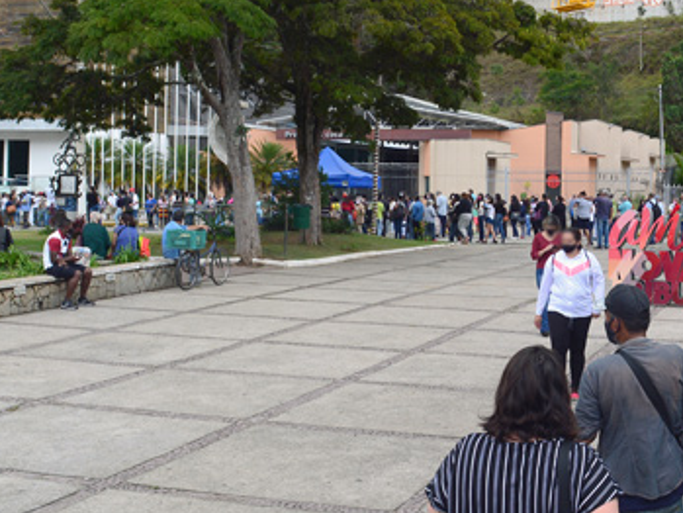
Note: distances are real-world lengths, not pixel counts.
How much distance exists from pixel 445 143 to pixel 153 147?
417 inches

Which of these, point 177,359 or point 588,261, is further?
point 177,359

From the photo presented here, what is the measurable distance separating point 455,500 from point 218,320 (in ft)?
40.6

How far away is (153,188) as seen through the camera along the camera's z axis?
41.3 metres

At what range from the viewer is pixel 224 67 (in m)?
23.9

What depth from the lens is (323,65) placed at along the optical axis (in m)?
26.1

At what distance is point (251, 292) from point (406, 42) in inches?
341

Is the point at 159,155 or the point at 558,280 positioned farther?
the point at 159,155

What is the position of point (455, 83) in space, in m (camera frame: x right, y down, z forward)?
(2.92, -4.48, 28.35)

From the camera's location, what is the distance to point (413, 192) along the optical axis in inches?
1690

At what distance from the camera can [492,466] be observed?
10.3 feet

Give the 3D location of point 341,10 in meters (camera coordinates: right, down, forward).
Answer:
(0.00, -5.36, 24.12)

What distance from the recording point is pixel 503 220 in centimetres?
3519

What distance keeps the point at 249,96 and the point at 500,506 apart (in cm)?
2683

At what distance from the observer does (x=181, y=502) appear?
23.1 ft

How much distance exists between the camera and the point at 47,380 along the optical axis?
11029mm

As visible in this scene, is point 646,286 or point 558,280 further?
point 646,286

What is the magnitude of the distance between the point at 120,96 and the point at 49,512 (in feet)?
65.0

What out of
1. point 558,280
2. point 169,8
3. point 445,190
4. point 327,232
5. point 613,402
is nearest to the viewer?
point 613,402

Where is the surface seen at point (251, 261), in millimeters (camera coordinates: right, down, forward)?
(-1907, 88, 24431)

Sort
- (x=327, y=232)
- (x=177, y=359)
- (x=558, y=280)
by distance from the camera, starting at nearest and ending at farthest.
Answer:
(x=558, y=280), (x=177, y=359), (x=327, y=232)

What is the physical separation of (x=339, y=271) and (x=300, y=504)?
53.8 feet

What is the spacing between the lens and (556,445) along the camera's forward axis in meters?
3.14
